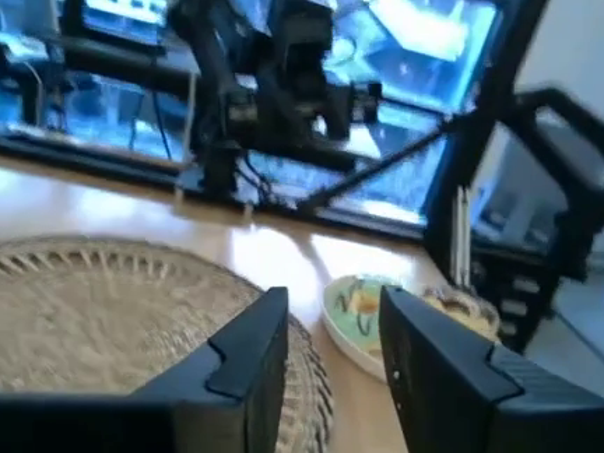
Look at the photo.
What's the distance to point (x=351, y=336) from the camera position? I need it in centimeters. Return JSON.
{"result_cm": 46.0}
Depth to point (x=256, y=221), please. I need it in centimeters. Return JSON.
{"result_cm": 71.6}
Estimate the camera's range to point (x=202, y=372). I need it in centimeters. Return JSON.
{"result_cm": 6.7}
Which is farther away in this picture, point (x=228, y=129) or point (x=347, y=224)? Return JSON.
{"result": "point (x=347, y=224)"}
What is the depth value of point (x=522, y=39)? I need it in centimeters. Return JSON.
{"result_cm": 64.3}
In three-dimensional space, how far apart are point (x=162, y=235) and point (x=351, y=336)? I need it in centimeters. Return JSON.
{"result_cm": 28.3}
Tell me if point (x=162, y=235) is nearer to the camera than 38 centimetres. Return JSON.
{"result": false}
How far off is point (x=202, y=372) from point (x=347, y=224)? I need it in centimeters. Return JSON.
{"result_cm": 70.8}
